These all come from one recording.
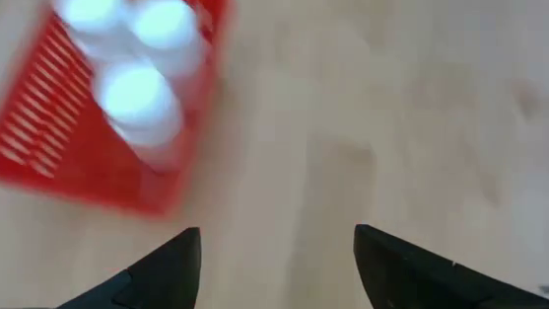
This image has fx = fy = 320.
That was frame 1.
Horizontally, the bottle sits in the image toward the left.
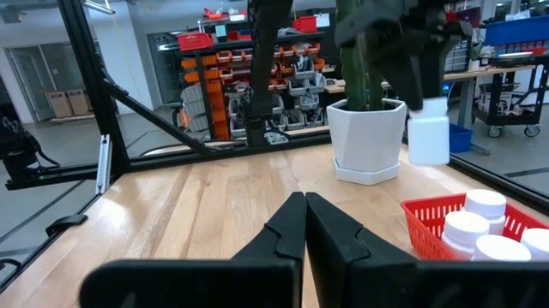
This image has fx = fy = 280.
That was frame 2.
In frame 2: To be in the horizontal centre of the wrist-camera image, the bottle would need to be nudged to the left.
